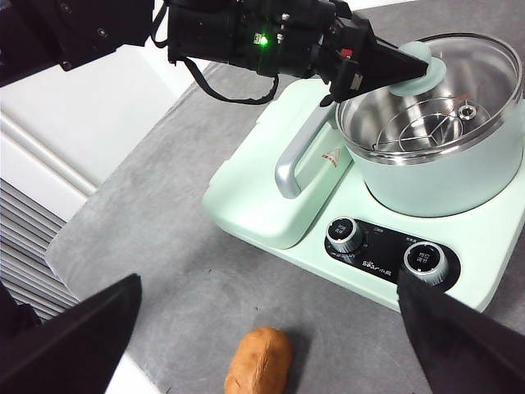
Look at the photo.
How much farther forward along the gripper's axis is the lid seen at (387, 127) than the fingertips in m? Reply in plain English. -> The approach-axis offset between the TCP and the lid seen at (387, 127) is 0.244 meters.
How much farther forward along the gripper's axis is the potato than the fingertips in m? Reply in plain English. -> The approach-axis offset between the TCP and the potato is 0.174 meters.
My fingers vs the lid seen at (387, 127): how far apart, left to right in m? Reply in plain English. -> The side-to-side move that centers the gripper on the lid seen at (387, 127) is 0.111 meters right.
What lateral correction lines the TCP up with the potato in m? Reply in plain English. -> The side-to-side move that centers the gripper on the potato is 0.008 meters left.
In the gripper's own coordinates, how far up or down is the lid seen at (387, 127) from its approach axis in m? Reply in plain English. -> Aligning the fingers with the lid seen at (387, 127), as seen in the wrist camera, takes a vertical move of 0.006 meters up.
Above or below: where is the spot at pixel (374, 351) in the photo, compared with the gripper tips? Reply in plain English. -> The spot at pixel (374, 351) appears below the gripper tips in the photo.
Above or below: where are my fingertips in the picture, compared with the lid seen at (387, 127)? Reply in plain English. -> In the picture, the fingertips are below the lid seen at (387, 127).
